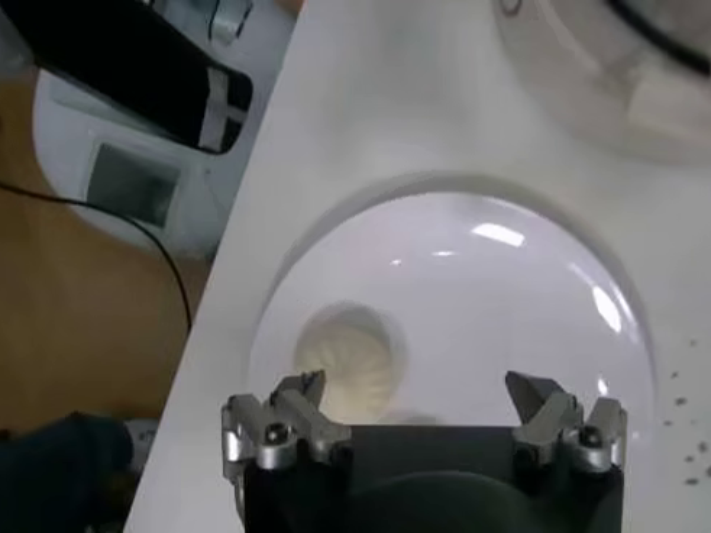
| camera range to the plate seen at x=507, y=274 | 38.1 cm |
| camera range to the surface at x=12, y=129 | 127.8 cm |
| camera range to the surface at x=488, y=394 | 38.1 cm |
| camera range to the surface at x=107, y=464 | 103.3 cm |
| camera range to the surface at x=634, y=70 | 27.3 cm |
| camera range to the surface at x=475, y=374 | 38.3 cm |
